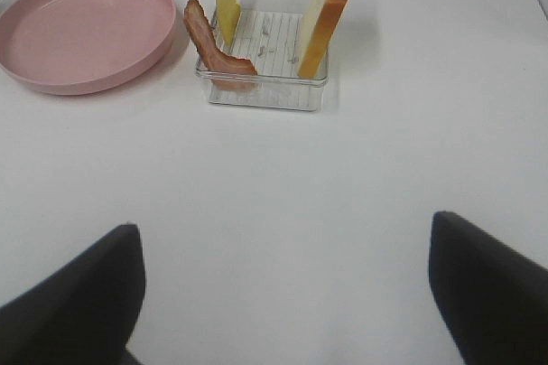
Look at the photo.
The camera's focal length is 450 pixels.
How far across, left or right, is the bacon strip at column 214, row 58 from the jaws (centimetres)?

Should be 5.9 cm left.

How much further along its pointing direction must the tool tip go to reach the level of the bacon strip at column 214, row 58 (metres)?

Approximately 0.358 m.

